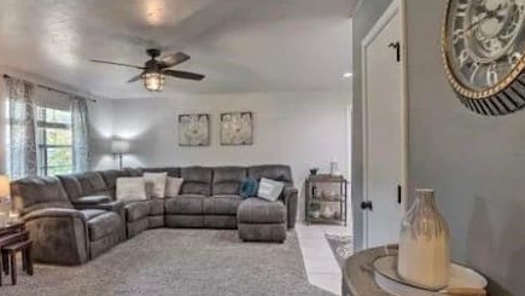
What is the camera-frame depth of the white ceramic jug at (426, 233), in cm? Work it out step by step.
Edges: (429, 188), (421, 288)
Real size parallel to the image plane ≈ 28.2 cm
Size in the image = √((429 - 421)² + (288 - 188)²) = 100 px
Focal length ≈ 380 px
Distance from the camera = focal length · real size / size in the image = 380 · 28.2 / 100 = 107.2 cm
